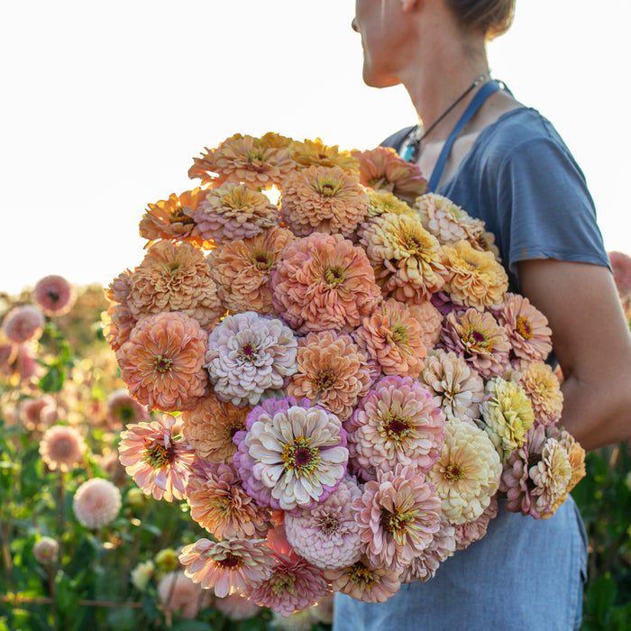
(1) The peach zinnia at (324,284) vs the necklace at (421,137), which is nearer the lens?
Solution: the peach zinnia
(2) Tell me if the peach zinnia at (324,284) would slide into a 7 centimetres opening without touching the sides. Return a boolean.
Solution: false
(3) How much distance separates the camera from the bouquet of zinnias at (331,375) in centimetres?
Solution: 77.1 centimetres
(4) Could you tell me the width of the bouquet of zinnias at (331,375) in centimetres?
Solution: 41.8 centimetres
(5) What is the distance between the necklace at (421,137) and the peach zinnia at (324,284), measured point to point in centimetres?
Solution: 51.9 centimetres
